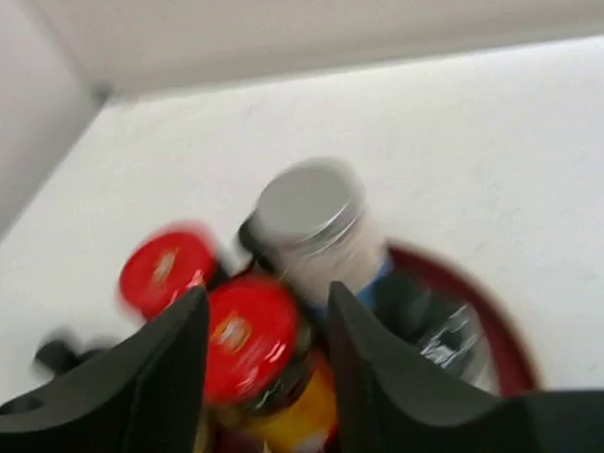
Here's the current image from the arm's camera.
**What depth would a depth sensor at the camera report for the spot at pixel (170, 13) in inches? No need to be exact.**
29

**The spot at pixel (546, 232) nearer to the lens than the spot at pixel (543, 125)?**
yes

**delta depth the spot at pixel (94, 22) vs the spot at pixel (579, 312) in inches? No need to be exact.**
17

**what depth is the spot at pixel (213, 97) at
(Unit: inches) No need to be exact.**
29

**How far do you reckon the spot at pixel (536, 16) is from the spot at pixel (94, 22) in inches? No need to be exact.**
23

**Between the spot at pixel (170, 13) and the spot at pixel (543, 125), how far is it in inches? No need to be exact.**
20

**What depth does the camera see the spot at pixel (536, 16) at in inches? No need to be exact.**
23

